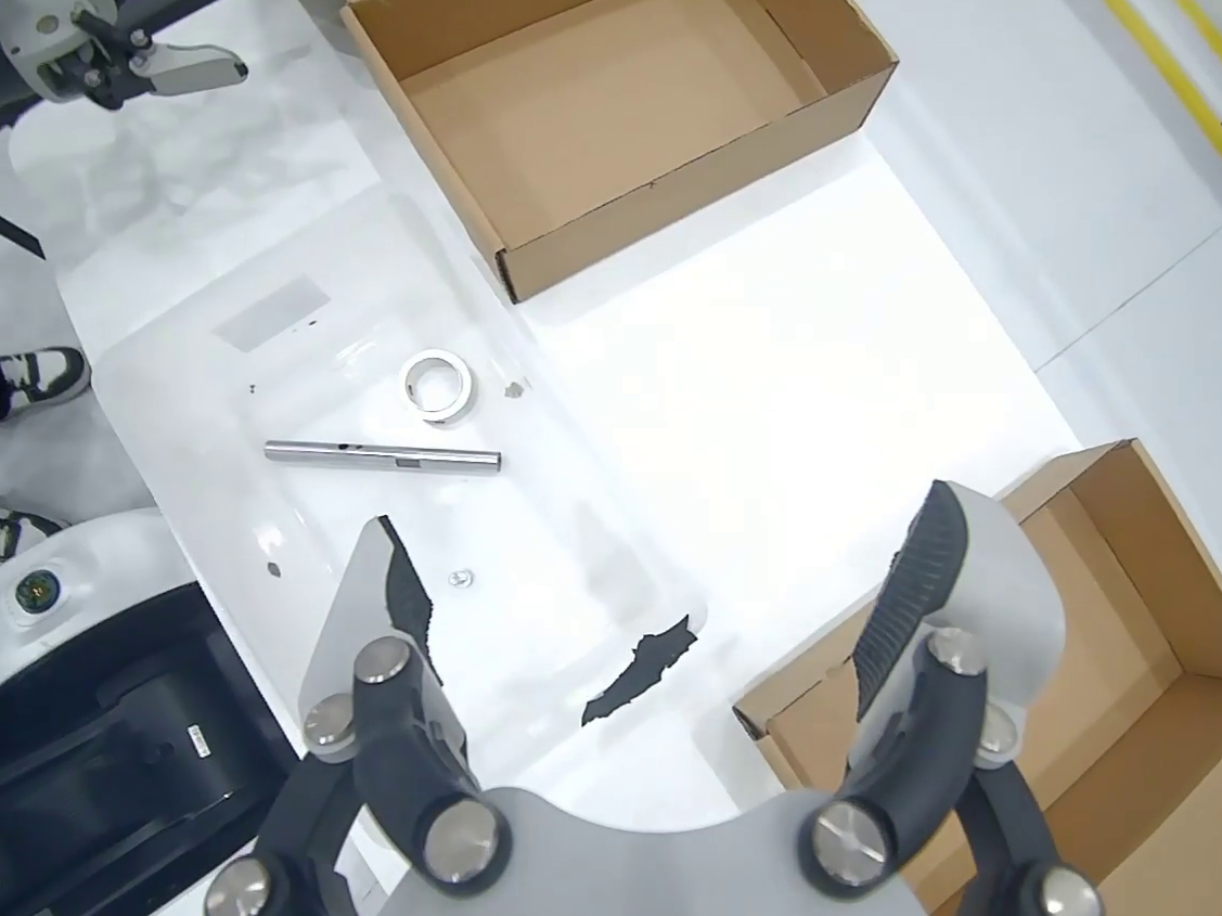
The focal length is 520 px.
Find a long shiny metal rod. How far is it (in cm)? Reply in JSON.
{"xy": [280, 449], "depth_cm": 33.9}
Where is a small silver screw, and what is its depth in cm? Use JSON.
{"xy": [848, 842], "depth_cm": 5.6}
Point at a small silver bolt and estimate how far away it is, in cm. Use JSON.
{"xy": [236, 898], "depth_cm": 6.3}
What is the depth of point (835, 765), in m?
0.35
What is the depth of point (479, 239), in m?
0.33
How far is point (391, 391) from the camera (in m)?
0.36
